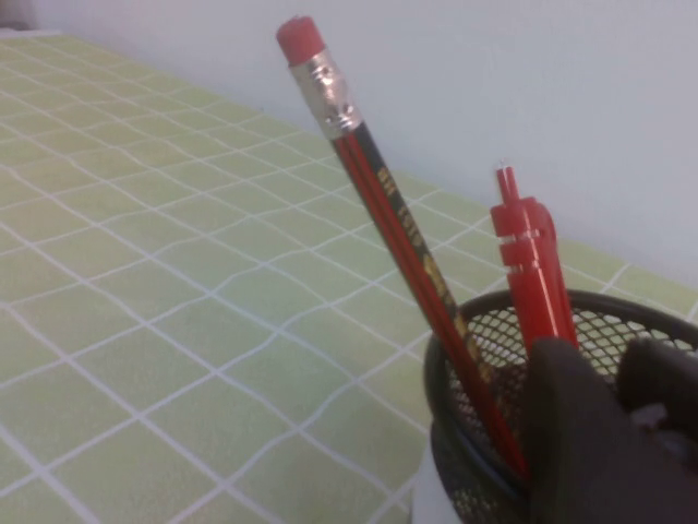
Query: Which sits in front relative to the camera, point (143,139) or the red pen at (534,274)?
Result: the red pen at (534,274)
Query: Work out whether point (64,491) or point (226,88) is the more distant one.
Result: point (226,88)
Query: Let me know the depth of point (590,93). A rough figure will do. Spell it out.
Result: forty-four centimetres
Query: Tell me how far it is between the red pen at (534,274) and point (23,402). A rough figure will do. Spell it out.
Result: twenty-one centimetres
Query: Depth of point (695,60) from the viewer? A rough figure will do. Spell it out.
Result: thirty-nine centimetres
